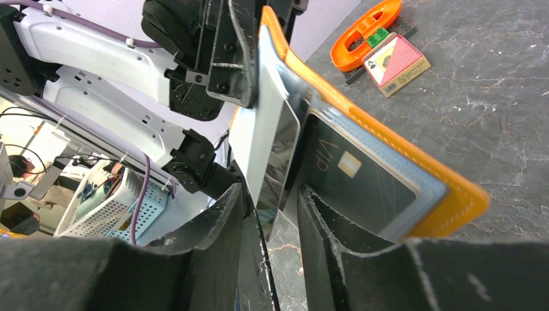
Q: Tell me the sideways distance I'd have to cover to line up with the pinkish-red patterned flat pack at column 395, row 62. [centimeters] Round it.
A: Right 17 centimetres.
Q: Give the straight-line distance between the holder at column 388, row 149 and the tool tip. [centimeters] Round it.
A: ~7 centimetres.
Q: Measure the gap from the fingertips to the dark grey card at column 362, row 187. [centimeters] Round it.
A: ~5 centimetres.
